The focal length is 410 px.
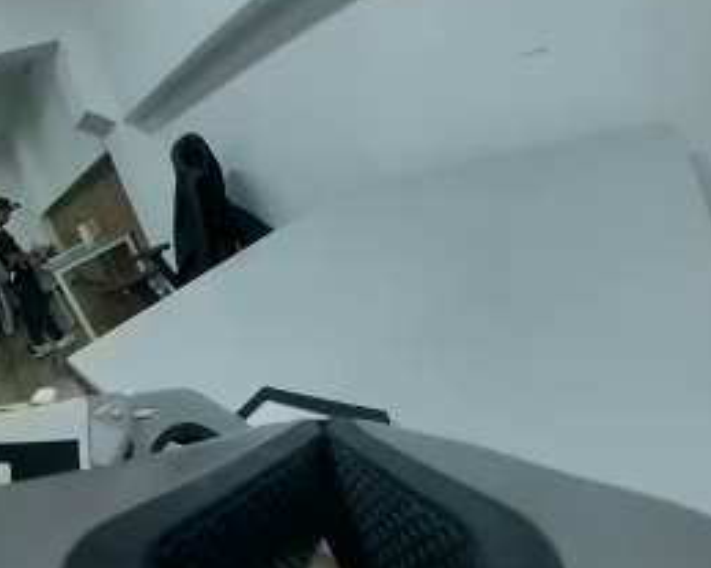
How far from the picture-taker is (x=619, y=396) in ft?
0.984

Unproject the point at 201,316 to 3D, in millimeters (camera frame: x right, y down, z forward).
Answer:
(-292, 67, 767)

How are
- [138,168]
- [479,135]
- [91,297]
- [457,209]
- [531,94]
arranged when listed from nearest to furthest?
1. [457,209]
2. [531,94]
3. [479,135]
4. [138,168]
5. [91,297]

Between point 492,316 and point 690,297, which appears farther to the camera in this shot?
point 492,316

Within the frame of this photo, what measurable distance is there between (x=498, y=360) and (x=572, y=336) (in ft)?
0.249

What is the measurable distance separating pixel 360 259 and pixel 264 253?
13.48 inches

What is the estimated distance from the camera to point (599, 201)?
1.971 ft

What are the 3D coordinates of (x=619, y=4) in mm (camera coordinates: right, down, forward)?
(605, -606, 721)

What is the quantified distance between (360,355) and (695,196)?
52.1 centimetres

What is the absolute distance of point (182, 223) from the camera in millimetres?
1648

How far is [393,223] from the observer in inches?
34.88

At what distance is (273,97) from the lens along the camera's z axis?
1.493m

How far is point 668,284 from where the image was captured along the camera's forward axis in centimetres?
38.0

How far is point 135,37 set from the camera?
161.4 centimetres

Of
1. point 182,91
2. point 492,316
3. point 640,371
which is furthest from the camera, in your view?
point 182,91

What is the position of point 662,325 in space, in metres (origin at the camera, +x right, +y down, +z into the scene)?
(0.281, 0.044, 0.339)

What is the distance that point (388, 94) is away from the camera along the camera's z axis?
120.2 cm

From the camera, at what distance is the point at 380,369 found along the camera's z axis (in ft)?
1.485

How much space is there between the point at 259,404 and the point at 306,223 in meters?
0.760

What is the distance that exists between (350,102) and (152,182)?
167.4cm

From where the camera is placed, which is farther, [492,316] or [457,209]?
[457,209]

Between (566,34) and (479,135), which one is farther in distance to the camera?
(479,135)

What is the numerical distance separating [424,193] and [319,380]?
0.668 metres
